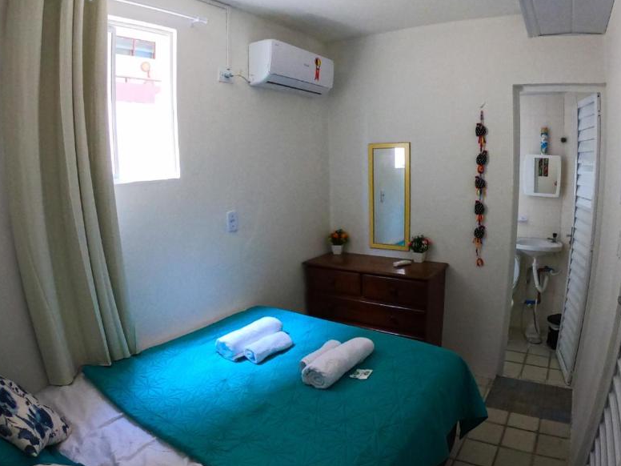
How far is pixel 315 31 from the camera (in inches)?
129

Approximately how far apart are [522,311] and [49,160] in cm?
380

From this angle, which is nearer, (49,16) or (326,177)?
(49,16)

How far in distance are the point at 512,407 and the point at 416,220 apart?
58.5 inches

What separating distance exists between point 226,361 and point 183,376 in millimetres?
229

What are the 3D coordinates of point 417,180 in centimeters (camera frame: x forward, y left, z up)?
(333, -83, 40)

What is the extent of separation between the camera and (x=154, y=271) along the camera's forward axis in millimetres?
2482

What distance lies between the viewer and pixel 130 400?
1.88 m

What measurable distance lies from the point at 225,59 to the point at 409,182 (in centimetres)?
156

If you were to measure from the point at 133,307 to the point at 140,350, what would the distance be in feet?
0.80

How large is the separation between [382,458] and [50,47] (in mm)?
2129

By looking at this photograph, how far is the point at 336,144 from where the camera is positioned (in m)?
3.65

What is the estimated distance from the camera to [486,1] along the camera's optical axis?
2.58m

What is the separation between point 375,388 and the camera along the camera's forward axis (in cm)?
189

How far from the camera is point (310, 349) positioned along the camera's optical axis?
2315mm

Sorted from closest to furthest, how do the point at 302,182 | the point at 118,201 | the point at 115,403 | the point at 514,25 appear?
the point at 115,403, the point at 118,201, the point at 514,25, the point at 302,182

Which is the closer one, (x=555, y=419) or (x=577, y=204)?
(x=555, y=419)

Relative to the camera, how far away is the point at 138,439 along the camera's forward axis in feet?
5.49

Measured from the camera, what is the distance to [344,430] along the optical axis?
5.29 feet

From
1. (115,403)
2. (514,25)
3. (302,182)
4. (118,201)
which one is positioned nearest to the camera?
(115,403)

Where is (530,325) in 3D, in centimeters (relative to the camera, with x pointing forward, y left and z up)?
(380, -200, -84)

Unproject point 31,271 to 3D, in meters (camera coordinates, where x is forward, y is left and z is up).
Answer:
(1.95, 1.16, -0.16)

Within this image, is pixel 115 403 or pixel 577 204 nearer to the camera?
pixel 115 403
